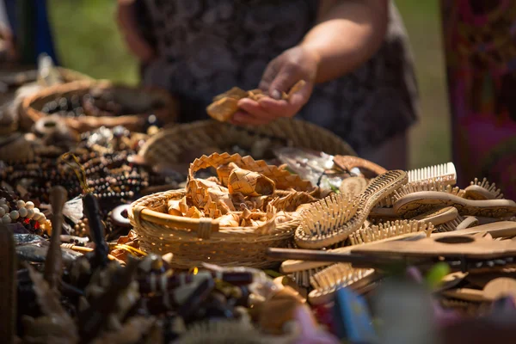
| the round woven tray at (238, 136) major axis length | 402 mm |
